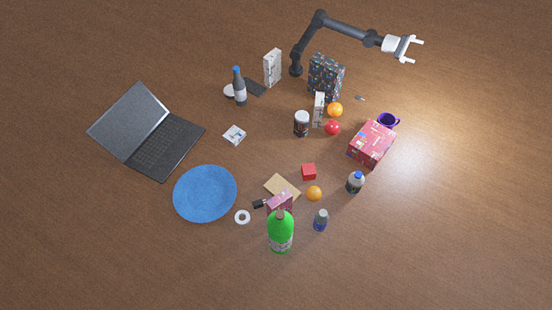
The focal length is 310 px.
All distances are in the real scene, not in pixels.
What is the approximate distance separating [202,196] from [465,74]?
1490 mm

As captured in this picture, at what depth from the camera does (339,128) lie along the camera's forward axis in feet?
4.74

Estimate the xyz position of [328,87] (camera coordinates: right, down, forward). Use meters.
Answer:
(0.252, -0.323, 1.507)

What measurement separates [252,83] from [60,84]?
1034 millimetres

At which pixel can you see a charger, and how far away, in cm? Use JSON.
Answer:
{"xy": [258, 203], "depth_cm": 127.3}

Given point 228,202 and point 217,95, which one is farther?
point 217,95

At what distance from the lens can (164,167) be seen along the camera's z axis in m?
1.39

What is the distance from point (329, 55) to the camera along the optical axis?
69.86 inches

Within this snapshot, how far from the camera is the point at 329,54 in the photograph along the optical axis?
5.831 ft

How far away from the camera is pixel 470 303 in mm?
1099

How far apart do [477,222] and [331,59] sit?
0.91 metres

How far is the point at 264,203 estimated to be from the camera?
4.292ft

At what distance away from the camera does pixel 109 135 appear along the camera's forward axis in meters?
1.36

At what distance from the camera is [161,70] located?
173.2 cm

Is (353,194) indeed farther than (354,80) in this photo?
No

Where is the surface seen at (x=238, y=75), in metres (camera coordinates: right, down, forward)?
(-0.171, -0.361, 1.425)

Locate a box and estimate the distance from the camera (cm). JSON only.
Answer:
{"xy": [318, 109], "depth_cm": 139.2}

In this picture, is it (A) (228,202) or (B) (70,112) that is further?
(B) (70,112)

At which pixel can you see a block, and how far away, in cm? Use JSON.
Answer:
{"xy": [308, 171], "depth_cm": 132.2}

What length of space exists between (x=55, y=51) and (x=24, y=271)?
126.7cm
